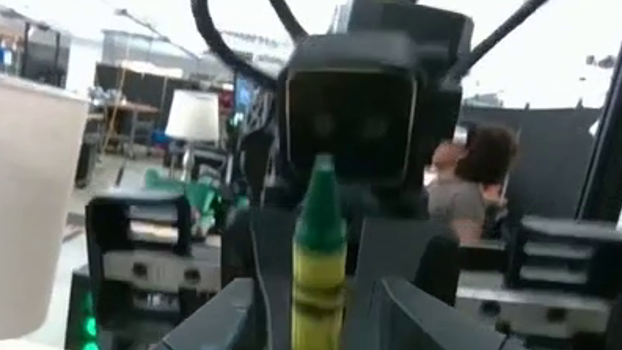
In the comparison between the surface at (x=277, y=255) and the surface at (x=19, y=217), the closer to the camera is the surface at (x=277, y=255).
In this photo, of the surface at (x=621, y=327) and the surface at (x=49, y=175), the more distant one is the surface at (x=49, y=175).
The real-world distance between the surface at (x=621, y=327) and the surface at (x=33, y=44) is approximately 242 inches.
In the depth comparison of the surface at (x=541, y=189) and the surface at (x=537, y=61), the closer one is the surface at (x=541, y=189).
The real-world distance between the surface at (x=19, y=217) and the surface at (x=541, y=189) is approximately 135 inches.
The camera is separated from the surface at (x=33, y=44) by 209 inches.
From the surface at (x=49, y=175) to the surface at (x=277, y=255) it is 16 inches.
